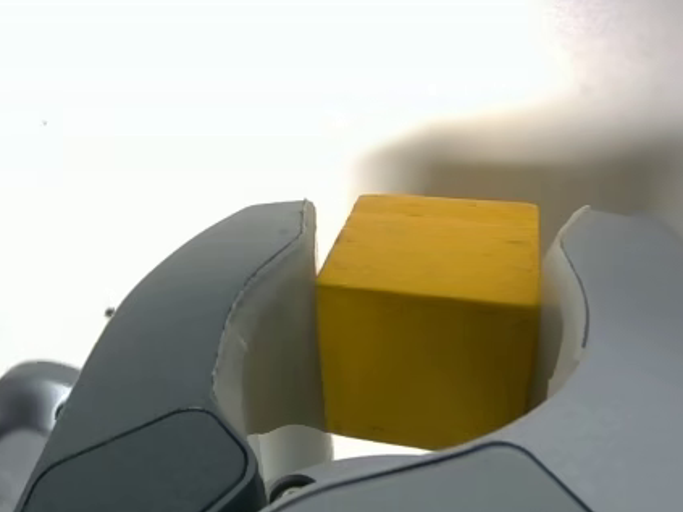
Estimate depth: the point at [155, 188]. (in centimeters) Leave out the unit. 22.3
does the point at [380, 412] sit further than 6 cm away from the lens Yes.
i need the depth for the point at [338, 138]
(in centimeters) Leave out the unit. 19.2
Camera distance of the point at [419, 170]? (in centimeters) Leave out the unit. 18.9
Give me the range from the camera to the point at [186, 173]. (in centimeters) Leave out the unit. 21.5
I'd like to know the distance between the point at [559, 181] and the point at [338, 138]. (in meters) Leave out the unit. 0.065
